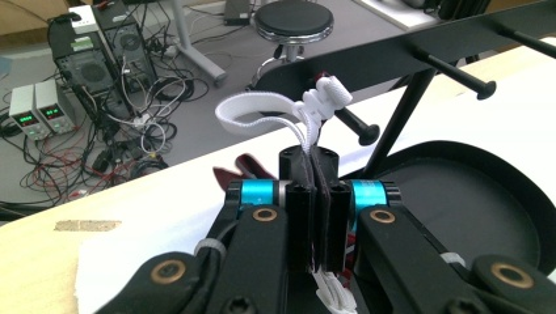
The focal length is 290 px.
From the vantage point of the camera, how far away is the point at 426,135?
1.207 ft

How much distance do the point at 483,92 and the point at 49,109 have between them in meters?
1.506

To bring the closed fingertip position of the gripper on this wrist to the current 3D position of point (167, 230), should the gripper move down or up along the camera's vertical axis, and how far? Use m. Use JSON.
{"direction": "down", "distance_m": 0.065}

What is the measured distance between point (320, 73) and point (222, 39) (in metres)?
1.935

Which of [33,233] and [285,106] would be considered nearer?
[285,106]

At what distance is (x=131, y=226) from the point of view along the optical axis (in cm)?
28.0

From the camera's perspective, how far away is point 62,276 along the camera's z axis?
0.865ft

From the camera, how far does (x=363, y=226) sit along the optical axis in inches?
2.73

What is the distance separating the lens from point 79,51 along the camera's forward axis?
105.9cm

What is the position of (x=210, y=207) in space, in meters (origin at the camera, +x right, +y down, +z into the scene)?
(-0.070, 0.052, 0.296)

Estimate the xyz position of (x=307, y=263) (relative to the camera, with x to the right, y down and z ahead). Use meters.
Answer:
(0.008, 0.031, 0.082)

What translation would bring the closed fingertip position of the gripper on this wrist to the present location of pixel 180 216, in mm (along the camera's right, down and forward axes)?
(-109, 53, 175)

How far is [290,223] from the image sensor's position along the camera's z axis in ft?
0.264

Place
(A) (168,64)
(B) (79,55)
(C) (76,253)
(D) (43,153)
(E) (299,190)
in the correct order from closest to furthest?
(E) (299,190), (C) (76,253), (B) (79,55), (D) (43,153), (A) (168,64)

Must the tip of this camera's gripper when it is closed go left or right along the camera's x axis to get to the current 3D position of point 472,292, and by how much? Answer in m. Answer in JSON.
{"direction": "right", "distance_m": 0.024}

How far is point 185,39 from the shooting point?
1602mm

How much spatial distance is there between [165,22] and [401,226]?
227.2cm

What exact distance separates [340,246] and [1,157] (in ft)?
5.341

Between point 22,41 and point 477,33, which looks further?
point 22,41

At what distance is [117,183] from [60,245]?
90.9 cm

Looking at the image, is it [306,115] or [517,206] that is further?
[517,206]

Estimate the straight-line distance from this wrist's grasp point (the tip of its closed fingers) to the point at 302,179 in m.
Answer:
0.029

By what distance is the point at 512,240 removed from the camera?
0.895 feet

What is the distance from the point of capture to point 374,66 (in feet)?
0.447

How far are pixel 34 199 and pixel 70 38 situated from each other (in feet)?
2.101

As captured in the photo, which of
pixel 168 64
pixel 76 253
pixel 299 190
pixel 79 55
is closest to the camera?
pixel 299 190

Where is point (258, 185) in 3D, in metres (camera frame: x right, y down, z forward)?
(-0.006, 0.009, 0.086)
